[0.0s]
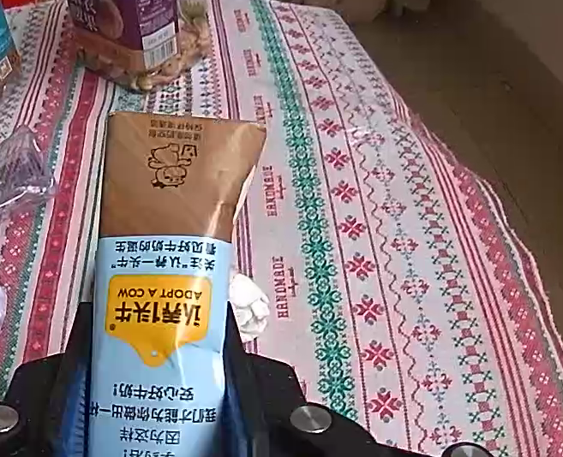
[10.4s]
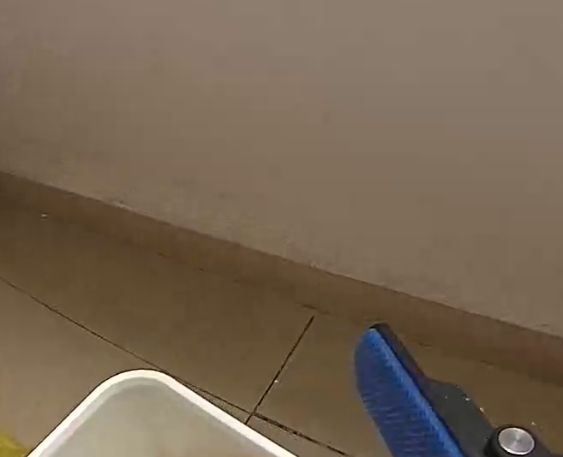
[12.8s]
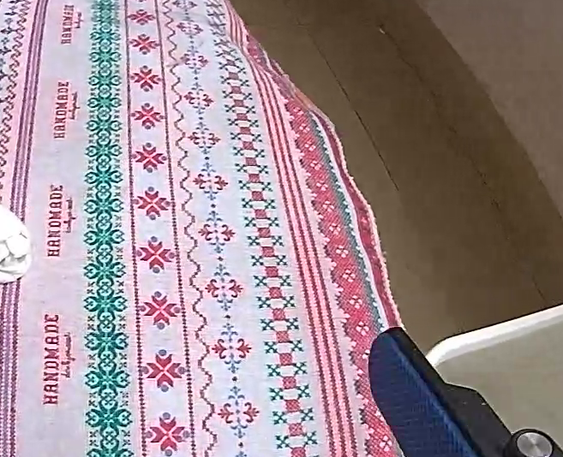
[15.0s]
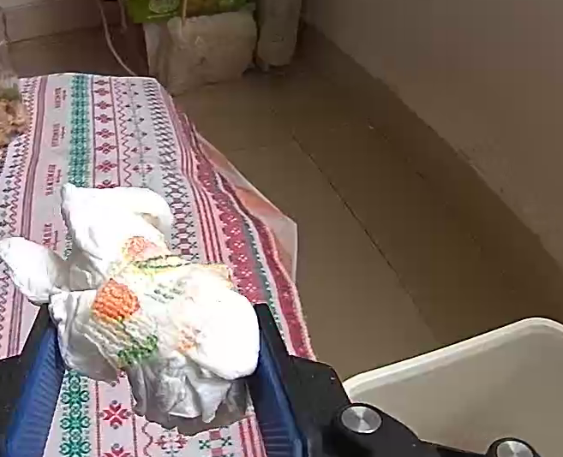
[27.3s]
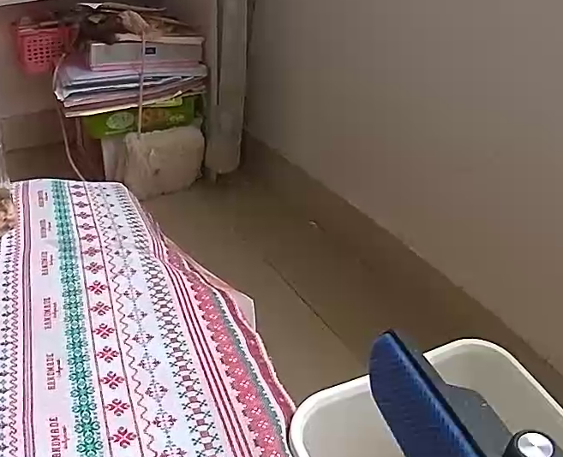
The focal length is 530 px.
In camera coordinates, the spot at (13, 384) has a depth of 14.7 inches.
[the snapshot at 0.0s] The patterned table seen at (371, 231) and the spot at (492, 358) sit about 4.4 inches from each other.
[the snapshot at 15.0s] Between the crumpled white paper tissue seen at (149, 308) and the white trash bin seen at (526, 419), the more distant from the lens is the white trash bin.
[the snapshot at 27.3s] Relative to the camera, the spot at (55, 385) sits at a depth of 14.9 inches.
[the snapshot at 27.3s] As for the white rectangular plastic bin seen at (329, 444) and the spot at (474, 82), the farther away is the spot at (474, 82).
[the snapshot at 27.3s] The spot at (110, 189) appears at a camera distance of 26.6 inches.
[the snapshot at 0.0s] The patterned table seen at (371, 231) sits 13.2 inches from the camera.
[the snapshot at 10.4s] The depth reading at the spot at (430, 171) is 18.2 inches.
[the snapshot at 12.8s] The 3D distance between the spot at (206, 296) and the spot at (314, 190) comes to 3.7 inches.
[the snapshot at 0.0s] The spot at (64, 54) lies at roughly 17.2 inches from the camera.
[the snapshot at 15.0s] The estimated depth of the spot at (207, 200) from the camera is 17.2 inches.
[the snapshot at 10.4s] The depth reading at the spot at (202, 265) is 30.7 inches.
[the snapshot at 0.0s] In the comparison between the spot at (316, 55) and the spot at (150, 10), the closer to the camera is the spot at (150, 10).
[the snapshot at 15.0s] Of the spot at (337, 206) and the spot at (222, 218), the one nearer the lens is the spot at (222, 218).
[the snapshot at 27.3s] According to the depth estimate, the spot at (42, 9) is 46.2 inches from the camera.
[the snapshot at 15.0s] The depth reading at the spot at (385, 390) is 13.3 inches.
